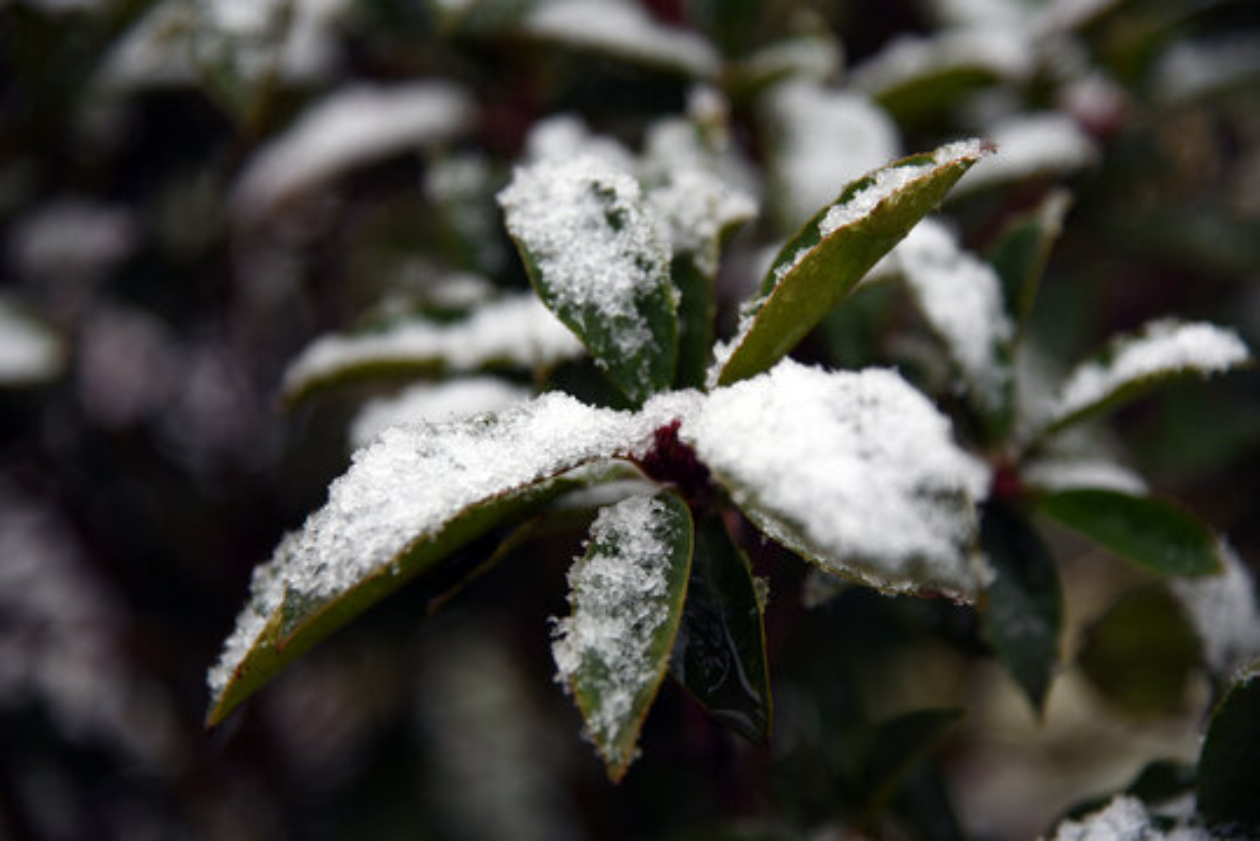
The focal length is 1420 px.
Query: What's the camera depth reading for the dark green leaf at (x=625, y=617) in centimeters?
Result: Its depth is about 16.5 cm.
